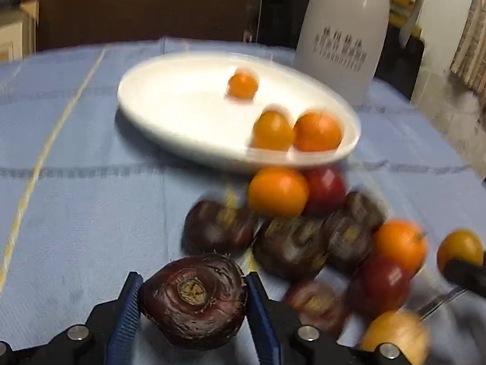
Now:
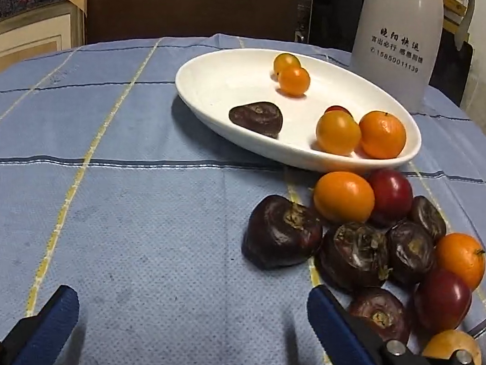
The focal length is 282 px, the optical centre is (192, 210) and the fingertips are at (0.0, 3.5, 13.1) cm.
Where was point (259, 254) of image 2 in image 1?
[196, 251]
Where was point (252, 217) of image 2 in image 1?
[187, 217]
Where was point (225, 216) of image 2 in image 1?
[165, 218]
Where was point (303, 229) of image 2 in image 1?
[235, 227]
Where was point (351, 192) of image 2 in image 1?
[283, 188]
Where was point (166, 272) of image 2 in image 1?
[113, 273]
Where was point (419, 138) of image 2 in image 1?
[357, 134]
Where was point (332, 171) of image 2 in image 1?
[267, 170]
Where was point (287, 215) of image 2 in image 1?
[219, 214]
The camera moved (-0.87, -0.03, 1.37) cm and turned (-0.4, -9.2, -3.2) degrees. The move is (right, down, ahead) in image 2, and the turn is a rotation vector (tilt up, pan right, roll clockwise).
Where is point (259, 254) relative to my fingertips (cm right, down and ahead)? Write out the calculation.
Same point in image 1: (196, 251)
Lens distortion: too large to triangulate
Depth ≈ 14.3 cm
Right of the camera = (x - centre x) × depth / focal length = (259 - 192) × 14.3 / 282 = 3.4 cm
Down from the camera = (y - centre y) × depth / focal length = (254 - 210) × 14.3 / 282 = 2.2 cm
From the fingertips = (right, down, depth) - fingertips = (3.4, 2.2, 14.3) - (0.0, 3.5, 13.1) = (3.4, -1.3, 1.2) cm
Between the fingers? maybe
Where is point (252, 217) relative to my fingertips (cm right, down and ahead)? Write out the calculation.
Same point in image 1: (187, 217)
Lens distortion: small
With the camera's turn undone = (187, 217) rotated by (0.4, 9.2, 3.2) degrees = (232, 216)
Parallax in x = 232 - 252 = -20 px
Pixels from centre = 232 - 192 = 40 px
Depth = (focal length × move right - pixels from centre × move ahead) / parallax = (282 × (-0.87) - 40 × 1.37) / (-20) = (-245.34 - 54.8) / (-20) = -300.14 / (-20) = 15.0 cm
Right of the camera = (x - centre x) × depth / focal length = (252 - 192) × 15.0 / 282 = 3.2 cm
Down from the camera = (y - centre y) × depth / focal length = (217 - 210) × 15.0 / 282 = 0.4 cm
From the fingertips = (right, down, depth) - fingertips = (3.2, 0.4, 15.0) - (0.0, 3.5, 13.1) = (3.2, -3.1, 1.9) cm
Between the fingers? no
